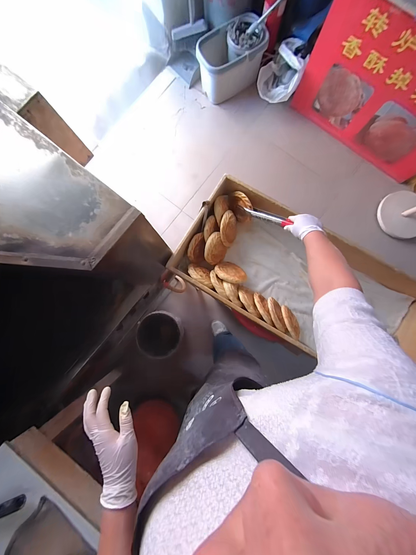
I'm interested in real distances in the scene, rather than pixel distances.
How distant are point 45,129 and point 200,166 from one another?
1.36 m

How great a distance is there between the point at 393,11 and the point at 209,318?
1.77 meters

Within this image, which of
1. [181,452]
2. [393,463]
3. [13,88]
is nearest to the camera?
[393,463]

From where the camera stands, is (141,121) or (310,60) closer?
(310,60)

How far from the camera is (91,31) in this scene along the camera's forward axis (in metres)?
1.56

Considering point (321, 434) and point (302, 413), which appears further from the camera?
point (302, 413)

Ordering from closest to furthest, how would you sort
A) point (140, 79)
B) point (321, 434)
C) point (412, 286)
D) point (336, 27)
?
point (321, 434) < point (412, 286) < point (336, 27) < point (140, 79)

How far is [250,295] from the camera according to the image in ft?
2.52

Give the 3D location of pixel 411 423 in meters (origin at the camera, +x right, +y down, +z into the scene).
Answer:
(0.158, 0.114, 0.156)

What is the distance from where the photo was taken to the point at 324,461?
0.17 m

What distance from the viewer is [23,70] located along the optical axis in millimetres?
1200

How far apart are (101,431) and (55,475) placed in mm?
506

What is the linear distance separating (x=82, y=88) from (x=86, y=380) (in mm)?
1906

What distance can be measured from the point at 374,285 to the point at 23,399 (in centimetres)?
139.9

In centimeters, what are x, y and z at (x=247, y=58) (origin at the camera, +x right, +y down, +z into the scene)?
(25.2, -139.9, 127.7)

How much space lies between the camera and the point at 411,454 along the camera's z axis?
0.14 metres

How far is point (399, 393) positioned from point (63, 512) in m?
0.87

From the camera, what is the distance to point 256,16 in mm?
1287

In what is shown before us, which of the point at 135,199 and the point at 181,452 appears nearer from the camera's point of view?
the point at 181,452

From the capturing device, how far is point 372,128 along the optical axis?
1309 mm

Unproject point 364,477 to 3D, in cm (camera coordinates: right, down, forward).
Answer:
(11.9, 15.2, 15.2)

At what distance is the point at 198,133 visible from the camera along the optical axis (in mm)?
1615

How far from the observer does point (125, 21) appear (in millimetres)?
1628
